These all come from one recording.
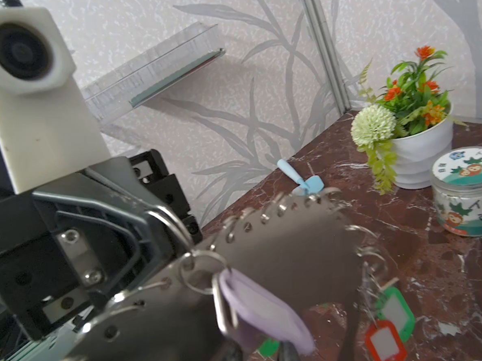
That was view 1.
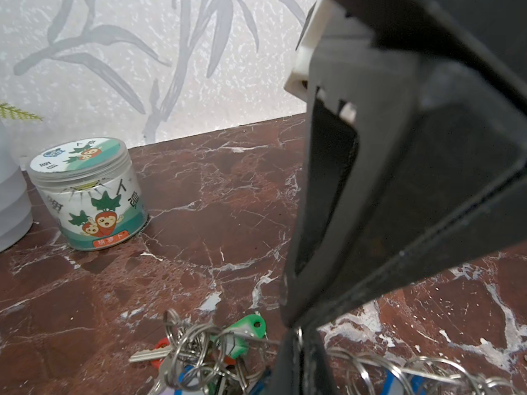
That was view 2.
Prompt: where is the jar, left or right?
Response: Left

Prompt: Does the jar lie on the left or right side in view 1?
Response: Right

